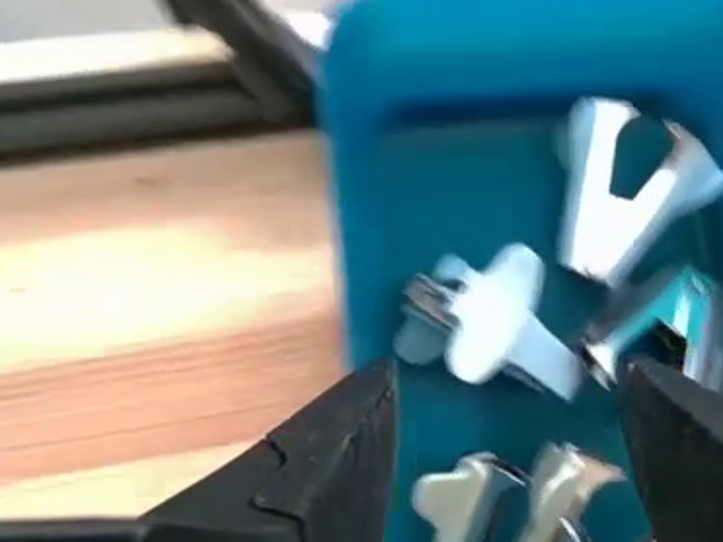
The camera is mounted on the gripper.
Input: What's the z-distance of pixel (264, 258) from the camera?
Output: The estimated depth of pixel (264, 258) from the camera is 0.208 m.
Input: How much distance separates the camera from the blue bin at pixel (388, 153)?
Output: From the viewpoint of this photo, the blue bin at pixel (388, 153) is 0.209 m away.
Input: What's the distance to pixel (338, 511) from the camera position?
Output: Pixel (338, 511) is at a depth of 0.070 m.
